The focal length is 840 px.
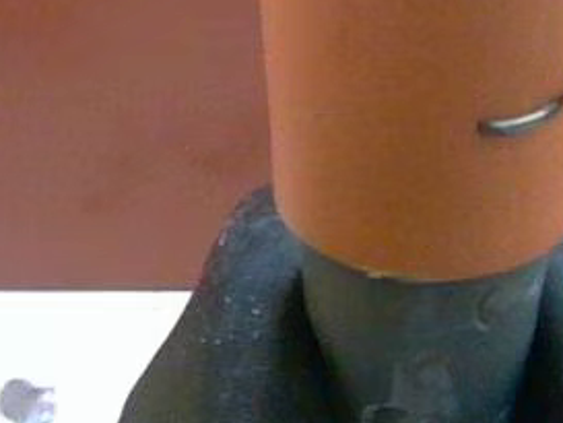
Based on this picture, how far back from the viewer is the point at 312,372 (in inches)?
2.70

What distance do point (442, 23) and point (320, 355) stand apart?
0.030 metres

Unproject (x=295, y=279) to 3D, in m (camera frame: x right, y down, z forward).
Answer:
(0.001, 0.006, 0.073)

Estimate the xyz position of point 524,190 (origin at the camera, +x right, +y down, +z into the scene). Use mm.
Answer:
(17, -1, 57)

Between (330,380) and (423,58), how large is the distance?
29 mm

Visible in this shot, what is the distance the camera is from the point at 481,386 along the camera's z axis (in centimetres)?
6.7

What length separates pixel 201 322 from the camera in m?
0.070

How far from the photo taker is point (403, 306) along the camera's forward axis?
0.061 metres

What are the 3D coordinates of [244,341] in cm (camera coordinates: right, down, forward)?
(-0.3, 1.0, 6.7)

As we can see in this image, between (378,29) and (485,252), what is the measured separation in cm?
1.7

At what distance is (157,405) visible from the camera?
0.211ft

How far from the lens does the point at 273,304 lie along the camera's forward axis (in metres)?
0.070

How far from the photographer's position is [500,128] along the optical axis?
55mm

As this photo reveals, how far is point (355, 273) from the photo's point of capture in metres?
0.062

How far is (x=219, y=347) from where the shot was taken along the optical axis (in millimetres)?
66
